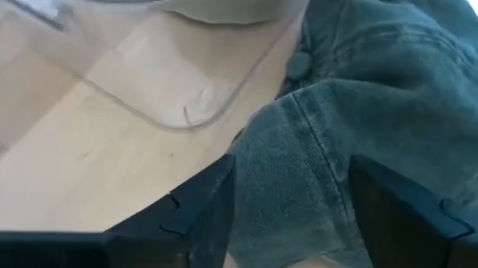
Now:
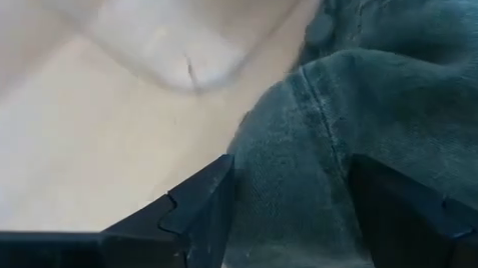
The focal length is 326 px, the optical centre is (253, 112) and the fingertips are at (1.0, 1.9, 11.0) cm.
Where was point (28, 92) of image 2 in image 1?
[39, 136]
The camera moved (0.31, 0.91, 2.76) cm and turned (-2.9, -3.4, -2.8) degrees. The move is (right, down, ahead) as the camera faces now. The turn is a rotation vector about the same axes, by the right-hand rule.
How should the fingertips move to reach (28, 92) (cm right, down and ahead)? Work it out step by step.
Match in image 1: (39, 136)
Lens distortion: small
Corrected for the turn = (39, 136) rotated by (2.9, 3.4, 2.8) degrees = (66, 109)
Shift in x = 66 − 28 = 38 px
Pixels from centre = 66 − 253 = -187 px
Depth = (focal length × move right − pixels from centre × move ahead) ÷ shift = (326 × 0.31 − (-187) × 2.76) ÷ 38 = (101.06 − (-516.12)) ÷ 38 = 617.18 ÷ 38 = 16.2 cm
Right of the camera = (x − centre x) × depth ÷ focal length = (28 − 253) × 16.2 ÷ 326 = -11.2 cm
Down from the camera = (y − centre y) × depth ÷ focal length = (92 − 112) × 16.2 ÷ 326 = -1.0 cm
Offset = (right, down, depth) − fingertips = (-11.2, -1.0, 16.2) − (1.0, 1.9, 11.0) = (-12.2, -2.9, 5.2) cm
Is that point where the fingertips would close? no
